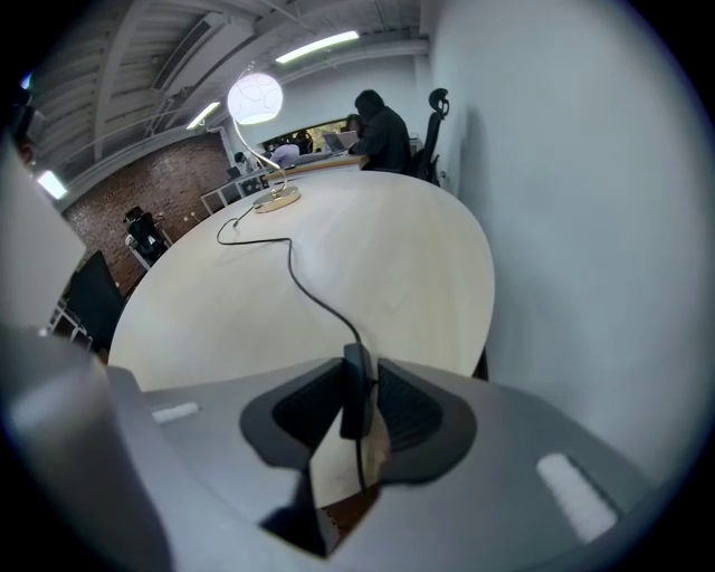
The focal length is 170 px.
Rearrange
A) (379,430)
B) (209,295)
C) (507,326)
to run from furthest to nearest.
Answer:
1. (507,326)
2. (209,295)
3. (379,430)

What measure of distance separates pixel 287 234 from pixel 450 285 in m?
0.28

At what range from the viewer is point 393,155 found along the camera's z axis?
1022 millimetres

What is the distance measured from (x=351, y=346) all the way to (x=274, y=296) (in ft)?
0.41

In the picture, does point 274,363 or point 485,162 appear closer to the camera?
point 274,363

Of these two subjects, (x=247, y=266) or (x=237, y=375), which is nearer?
(x=237, y=375)

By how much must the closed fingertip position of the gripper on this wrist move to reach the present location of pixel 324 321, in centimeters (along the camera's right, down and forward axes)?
(-2.6, -1.3, 4.9)

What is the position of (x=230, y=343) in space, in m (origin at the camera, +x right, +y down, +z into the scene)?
(-0.136, 0.068, 0.147)

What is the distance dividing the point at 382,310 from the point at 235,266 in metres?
0.26

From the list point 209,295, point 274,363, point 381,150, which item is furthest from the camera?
point 381,150

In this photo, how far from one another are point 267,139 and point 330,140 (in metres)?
3.58

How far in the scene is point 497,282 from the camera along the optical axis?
2.003 feet

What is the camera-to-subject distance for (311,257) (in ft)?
0.76

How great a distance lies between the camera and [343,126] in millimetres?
2837

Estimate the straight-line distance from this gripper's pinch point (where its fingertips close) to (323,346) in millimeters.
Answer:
38

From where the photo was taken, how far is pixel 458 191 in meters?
1.20

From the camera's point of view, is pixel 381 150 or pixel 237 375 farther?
pixel 381 150

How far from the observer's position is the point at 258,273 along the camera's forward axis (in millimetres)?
226

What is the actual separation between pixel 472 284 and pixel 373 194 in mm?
325

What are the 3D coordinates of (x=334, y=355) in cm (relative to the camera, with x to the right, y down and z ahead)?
(-2.0, 6.2, 12.9)

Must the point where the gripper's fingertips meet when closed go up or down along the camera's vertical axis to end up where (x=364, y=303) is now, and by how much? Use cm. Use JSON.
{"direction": "up", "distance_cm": 3.0}

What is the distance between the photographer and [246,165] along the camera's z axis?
2.13 m

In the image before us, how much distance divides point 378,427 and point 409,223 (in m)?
0.27

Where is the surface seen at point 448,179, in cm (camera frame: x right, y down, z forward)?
(94.8, -106.1, 150.5)

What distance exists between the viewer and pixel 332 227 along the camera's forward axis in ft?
0.95

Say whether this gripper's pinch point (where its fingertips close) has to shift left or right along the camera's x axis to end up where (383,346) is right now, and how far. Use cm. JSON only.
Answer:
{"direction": "right", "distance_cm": 2.7}

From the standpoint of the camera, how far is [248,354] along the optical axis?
136 millimetres
